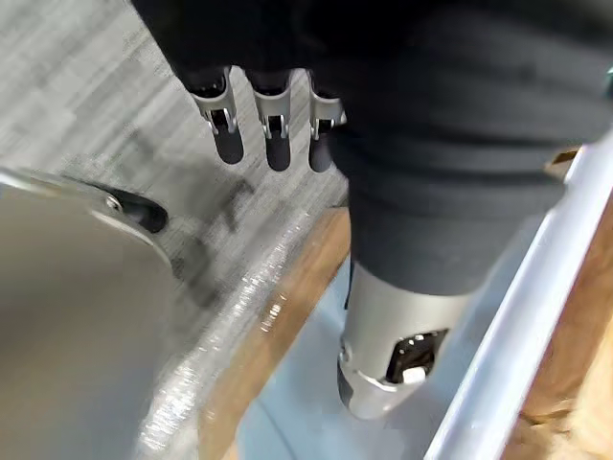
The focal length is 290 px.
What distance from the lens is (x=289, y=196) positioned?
63.1 cm

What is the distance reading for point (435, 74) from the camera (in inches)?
1.81

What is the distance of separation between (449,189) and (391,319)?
0.125 feet

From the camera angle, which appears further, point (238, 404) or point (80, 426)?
point (238, 404)

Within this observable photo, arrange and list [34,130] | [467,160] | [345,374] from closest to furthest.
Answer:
[467,160]
[345,374]
[34,130]

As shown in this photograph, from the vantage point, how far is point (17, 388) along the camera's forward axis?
0.352 ft

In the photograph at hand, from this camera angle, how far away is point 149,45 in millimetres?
535

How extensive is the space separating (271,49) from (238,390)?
2.078ft

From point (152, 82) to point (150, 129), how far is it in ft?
0.29

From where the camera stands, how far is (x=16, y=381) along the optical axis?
0.11 m

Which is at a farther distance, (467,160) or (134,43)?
(134,43)

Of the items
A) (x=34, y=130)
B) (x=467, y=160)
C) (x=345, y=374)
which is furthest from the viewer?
(x=34, y=130)

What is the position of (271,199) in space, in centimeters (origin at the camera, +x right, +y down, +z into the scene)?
(-9.3, -8.2, 61.6)

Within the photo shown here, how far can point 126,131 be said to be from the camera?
518 mm

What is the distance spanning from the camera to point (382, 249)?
0.07 metres

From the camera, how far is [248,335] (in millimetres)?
590

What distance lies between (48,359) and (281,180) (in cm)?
53.6

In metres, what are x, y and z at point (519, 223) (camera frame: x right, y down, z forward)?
(0.043, -0.003, 0.061)

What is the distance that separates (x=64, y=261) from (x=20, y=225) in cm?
3.1

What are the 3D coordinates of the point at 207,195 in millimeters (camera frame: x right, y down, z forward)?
(-211, -83, 568)

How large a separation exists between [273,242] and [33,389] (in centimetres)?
50.7

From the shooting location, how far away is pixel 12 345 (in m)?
0.11

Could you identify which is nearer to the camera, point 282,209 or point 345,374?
point 345,374
